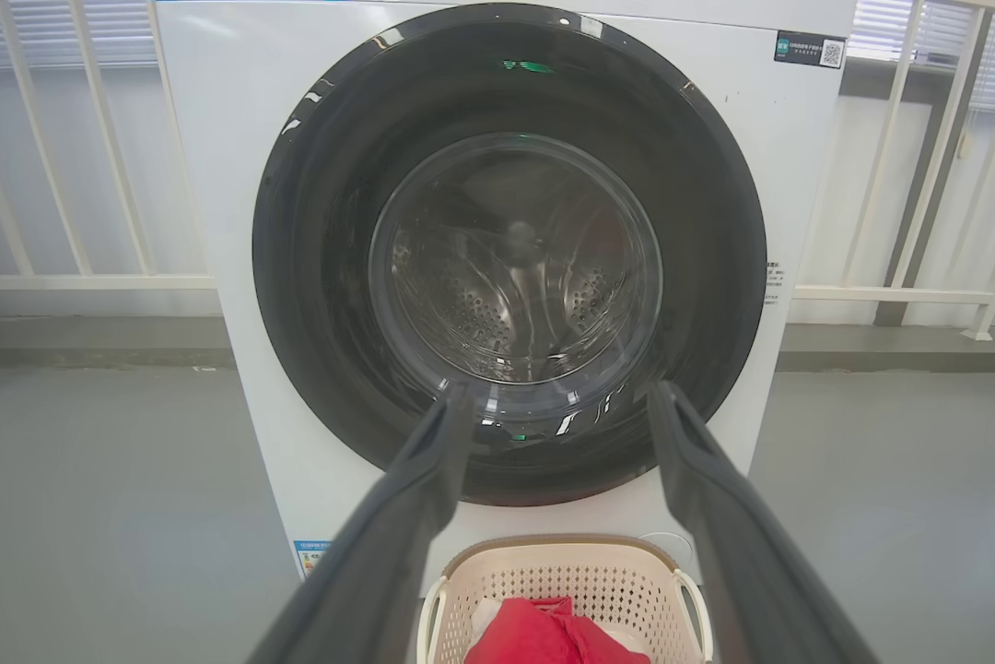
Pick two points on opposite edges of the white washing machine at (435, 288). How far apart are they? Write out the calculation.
Actual size ≈ 60.4 cm
Opposite edges: (218, 288), (791, 288)
Size in the image = 791 - 218 = 573 px
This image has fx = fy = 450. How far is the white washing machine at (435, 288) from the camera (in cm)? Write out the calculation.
Distance = focal length × actual size / size in the image = 450 × 60.4 / 573 = 47.4 cm
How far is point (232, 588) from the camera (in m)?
0.673
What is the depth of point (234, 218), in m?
0.419
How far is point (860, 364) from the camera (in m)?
1.479
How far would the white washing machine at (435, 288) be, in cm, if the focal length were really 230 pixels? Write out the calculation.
Distance = focal length × actual size / size in the image = 230 × 60.4 / 573 = 24.2 cm
